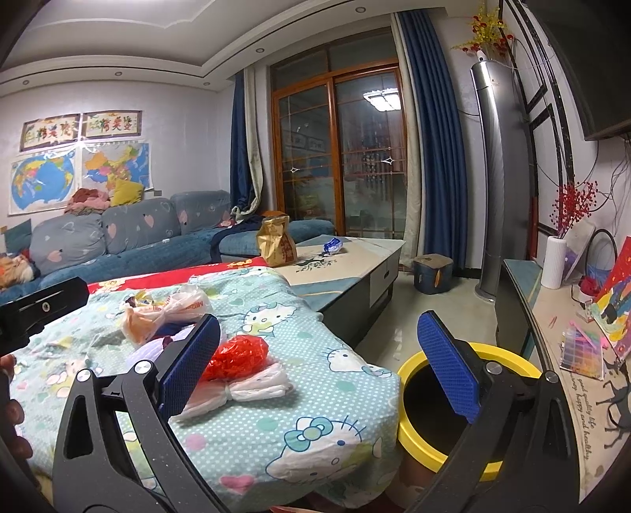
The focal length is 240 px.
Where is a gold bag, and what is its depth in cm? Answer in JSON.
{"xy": [275, 243], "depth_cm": 117.5}
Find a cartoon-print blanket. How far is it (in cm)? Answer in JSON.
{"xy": [327, 439], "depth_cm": 17.7}
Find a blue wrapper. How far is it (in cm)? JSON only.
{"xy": [334, 244], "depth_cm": 139.6}
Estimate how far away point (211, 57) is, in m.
2.16
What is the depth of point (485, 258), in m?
1.48
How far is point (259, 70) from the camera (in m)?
2.55
